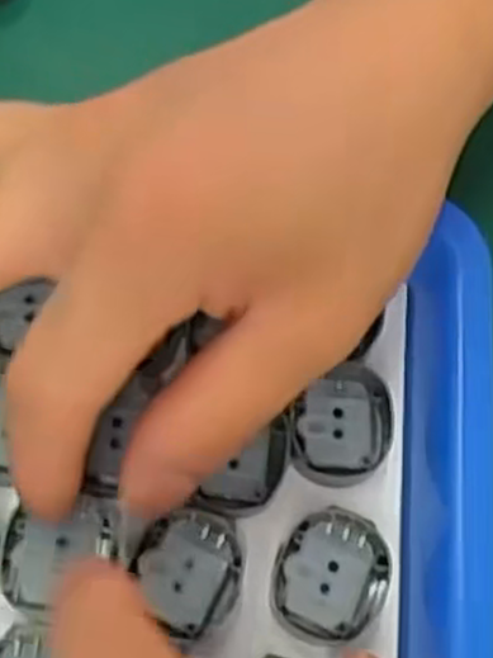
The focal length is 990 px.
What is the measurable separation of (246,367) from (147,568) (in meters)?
0.060

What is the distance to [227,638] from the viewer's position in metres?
0.233

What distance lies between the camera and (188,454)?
0.206 meters

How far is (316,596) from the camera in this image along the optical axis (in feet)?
0.755

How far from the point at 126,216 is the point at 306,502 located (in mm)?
102

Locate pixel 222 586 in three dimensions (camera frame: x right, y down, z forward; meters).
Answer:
(-0.005, 0.058, 0.231)

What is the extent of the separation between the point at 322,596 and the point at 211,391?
6.1cm

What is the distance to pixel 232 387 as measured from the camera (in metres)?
0.200

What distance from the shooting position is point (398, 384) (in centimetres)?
24.3

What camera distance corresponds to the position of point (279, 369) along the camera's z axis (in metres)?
0.199

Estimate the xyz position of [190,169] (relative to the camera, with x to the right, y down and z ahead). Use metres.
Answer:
(-0.010, -0.029, 0.174)

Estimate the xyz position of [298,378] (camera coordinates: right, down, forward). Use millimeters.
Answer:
(10, 10, 201)

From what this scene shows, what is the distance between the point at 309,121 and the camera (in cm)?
18.4

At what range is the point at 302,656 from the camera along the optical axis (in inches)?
9.02

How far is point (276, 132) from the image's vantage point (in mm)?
182
